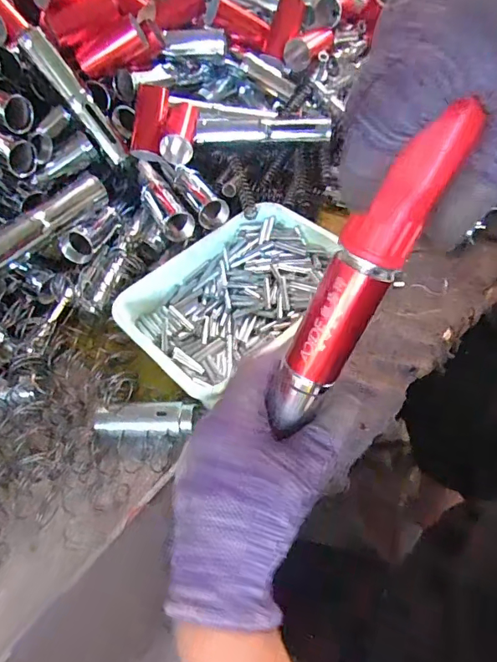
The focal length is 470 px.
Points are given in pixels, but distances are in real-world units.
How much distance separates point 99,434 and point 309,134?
0.317 m

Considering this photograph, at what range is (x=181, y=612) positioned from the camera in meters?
0.214

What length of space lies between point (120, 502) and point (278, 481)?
0.432ft

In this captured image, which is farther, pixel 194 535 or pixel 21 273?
pixel 21 273

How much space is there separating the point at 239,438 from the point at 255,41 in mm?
443

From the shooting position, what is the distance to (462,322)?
1.219 feet

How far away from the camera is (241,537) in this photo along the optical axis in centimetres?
21.9

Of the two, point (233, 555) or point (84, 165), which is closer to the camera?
point (233, 555)

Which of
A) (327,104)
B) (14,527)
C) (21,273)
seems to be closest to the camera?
(14,527)

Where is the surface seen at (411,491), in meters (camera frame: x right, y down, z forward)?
(0.245, 0.243, 0.702)

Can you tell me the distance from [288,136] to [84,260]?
215 mm

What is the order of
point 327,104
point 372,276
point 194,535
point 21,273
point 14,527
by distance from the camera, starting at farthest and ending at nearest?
point 327,104, point 21,273, point 14,527, point 194,535, point 372,276

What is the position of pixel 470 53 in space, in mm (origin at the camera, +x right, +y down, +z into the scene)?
(69, -87, 145)

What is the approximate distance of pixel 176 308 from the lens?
379 millimetres

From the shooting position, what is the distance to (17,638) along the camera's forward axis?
0.266 meters

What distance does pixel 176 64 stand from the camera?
48.7 centimetres

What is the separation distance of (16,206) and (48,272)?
0.070 metres

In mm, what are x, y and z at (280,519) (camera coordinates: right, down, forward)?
(15, 90, 223)

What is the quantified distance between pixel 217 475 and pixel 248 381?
53mm

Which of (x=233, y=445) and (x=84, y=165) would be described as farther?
(x=84, y=165)

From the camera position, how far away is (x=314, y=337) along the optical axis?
0.223 metres

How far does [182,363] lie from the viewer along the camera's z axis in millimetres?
354

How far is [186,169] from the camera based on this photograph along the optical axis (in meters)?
0.429
